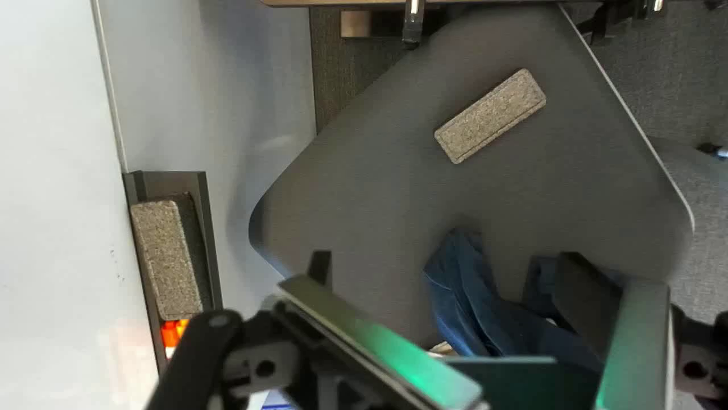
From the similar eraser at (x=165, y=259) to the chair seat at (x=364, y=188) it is 9.9 in.
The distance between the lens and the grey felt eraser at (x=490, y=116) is 20.0 in.
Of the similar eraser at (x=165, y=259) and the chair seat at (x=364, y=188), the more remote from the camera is the chair seat.
